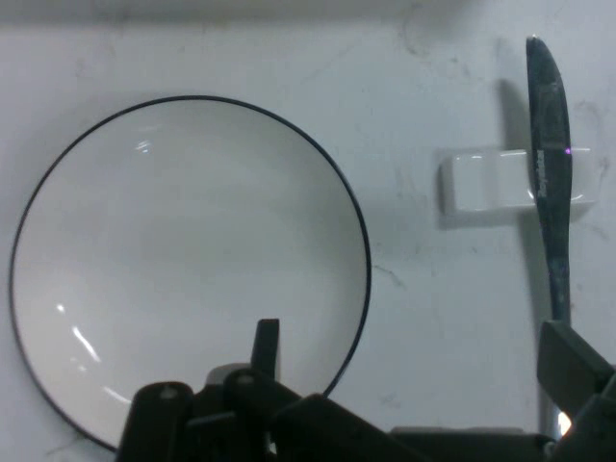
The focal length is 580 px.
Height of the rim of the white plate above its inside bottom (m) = 0.02 meters
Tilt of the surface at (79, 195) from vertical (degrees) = 63°
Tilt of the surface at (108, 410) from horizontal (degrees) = 43°
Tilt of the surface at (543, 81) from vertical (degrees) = 79°
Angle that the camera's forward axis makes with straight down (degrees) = 8°
